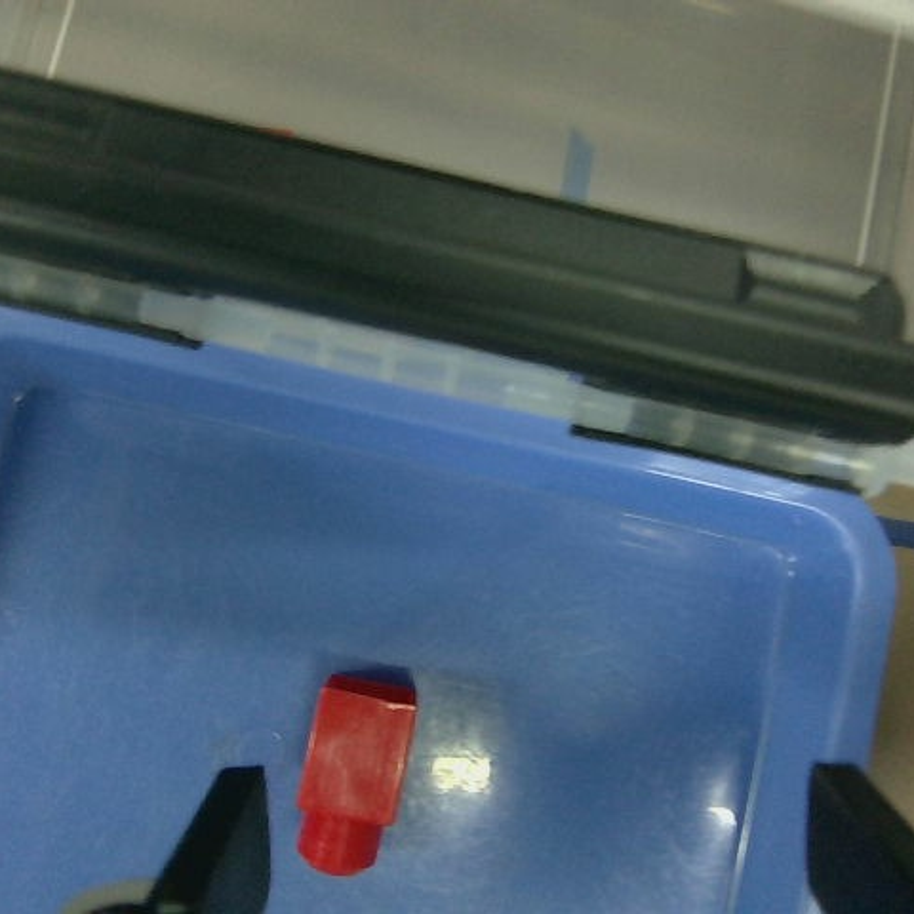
### Which way should the end effector shift to line up with the red block, left or right?
left

### What is the depth value of the red block? A rough figure will do.
11 in

